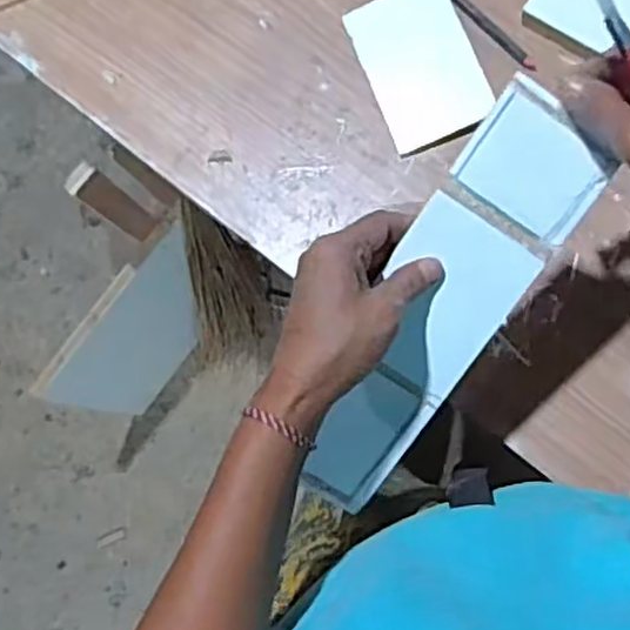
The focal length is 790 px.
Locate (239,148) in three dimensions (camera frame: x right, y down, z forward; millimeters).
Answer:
(-58, -128, 620)

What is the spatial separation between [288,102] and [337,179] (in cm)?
7.5

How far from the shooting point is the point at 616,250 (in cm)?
56.0

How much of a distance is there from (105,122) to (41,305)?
2.971 feet

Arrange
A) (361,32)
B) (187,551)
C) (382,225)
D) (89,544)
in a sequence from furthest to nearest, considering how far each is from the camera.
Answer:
1. (89,544)
2. (361,32)
3. (382,225)
4. (187,551)

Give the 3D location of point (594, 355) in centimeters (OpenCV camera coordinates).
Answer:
(19.6, 2.8, 54.6)

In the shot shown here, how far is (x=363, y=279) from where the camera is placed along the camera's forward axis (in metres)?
0.405

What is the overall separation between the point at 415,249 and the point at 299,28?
0.283 metres

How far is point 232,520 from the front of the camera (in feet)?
1.206

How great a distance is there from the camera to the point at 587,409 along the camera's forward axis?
54.0 centimetres

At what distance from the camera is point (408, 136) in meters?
0.594

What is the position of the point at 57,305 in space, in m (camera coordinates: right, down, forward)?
(-0.467, -0.017, 1.454)

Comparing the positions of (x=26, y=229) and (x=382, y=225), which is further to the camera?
(x=26, y=229)

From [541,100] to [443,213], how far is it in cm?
7.5

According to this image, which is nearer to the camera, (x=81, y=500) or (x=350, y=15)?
(x=350, y=15)

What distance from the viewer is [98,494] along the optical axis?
1.378m

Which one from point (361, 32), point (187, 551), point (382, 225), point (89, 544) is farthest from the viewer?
point (89, 544)

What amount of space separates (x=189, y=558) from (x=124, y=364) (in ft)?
3.387

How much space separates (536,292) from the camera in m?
0.561

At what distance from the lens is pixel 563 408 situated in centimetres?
54.2

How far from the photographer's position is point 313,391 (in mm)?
383

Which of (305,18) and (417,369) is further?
(305,18)

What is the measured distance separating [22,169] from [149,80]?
38.02 inches
